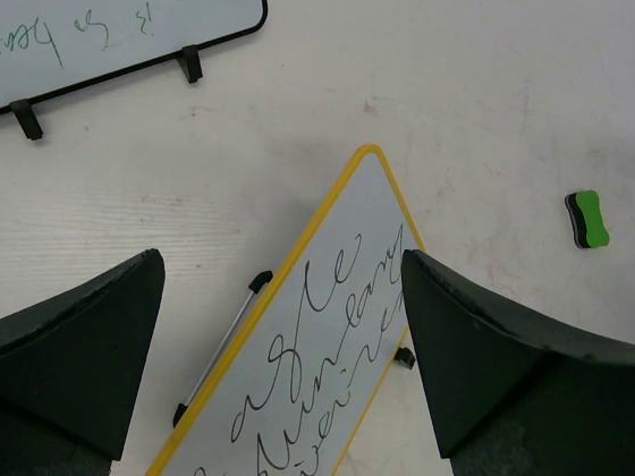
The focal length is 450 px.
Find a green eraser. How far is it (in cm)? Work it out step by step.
Pixel: (584, 204)
Endpoints: (580, 192), (594, 247)
Span in pixels = √((594 − 580)² + (247 − 192)²) = 57 px
Physical span ≈ 7.0 cm
Depth = focal length × physical span ÷ span in pixels = 450 × 7.0 ÷ 57 = 55.3 cm
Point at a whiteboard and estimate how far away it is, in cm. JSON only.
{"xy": [47, 11], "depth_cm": 33.8}
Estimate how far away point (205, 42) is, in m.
0.42
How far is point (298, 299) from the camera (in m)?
0.29
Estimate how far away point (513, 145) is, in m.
0.56
